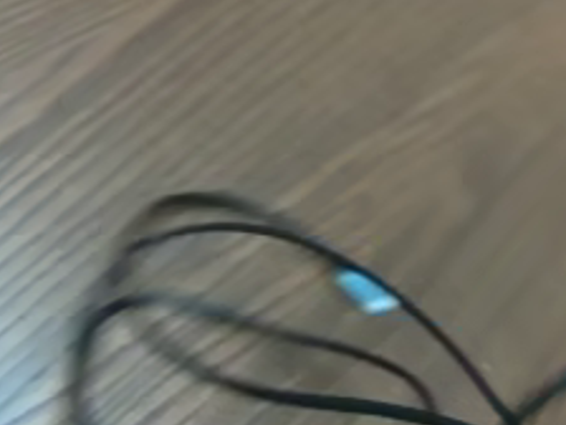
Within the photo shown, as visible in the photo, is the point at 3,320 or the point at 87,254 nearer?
the point at 3,320

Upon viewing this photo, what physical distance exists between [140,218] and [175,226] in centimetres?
1.7

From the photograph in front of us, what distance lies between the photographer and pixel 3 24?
15.57 inches

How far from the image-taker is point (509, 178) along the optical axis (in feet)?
1.672

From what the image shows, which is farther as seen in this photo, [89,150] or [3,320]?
[89,150]

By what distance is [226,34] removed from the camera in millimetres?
453

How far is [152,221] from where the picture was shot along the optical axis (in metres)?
0.389

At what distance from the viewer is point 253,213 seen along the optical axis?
0.416 metres

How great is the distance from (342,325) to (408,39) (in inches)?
7.79

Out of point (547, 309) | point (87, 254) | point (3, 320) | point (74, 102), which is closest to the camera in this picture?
point (3, 320)

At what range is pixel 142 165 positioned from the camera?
0.399 m

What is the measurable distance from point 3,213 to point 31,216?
12 millimetres

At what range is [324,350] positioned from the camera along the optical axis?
1.324 ft

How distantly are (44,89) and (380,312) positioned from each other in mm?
198

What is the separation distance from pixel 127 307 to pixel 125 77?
11.8 cm

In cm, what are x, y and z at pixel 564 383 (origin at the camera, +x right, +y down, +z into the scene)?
(16.4, 9.9, 46.6)

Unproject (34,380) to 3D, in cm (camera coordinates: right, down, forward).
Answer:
(-10.3, 7.0, 33.7)

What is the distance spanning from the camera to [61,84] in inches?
15.60

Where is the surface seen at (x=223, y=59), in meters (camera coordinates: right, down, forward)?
(-0.031, -0.080, 0.445)

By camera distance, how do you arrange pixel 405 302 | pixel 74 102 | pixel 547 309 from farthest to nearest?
pixel 547 309 > pixel 405 302 > pixel 74 102

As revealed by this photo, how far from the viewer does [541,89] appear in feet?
1.827

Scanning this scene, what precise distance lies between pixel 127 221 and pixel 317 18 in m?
0.180

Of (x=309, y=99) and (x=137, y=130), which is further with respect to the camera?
(x=309, y=99)
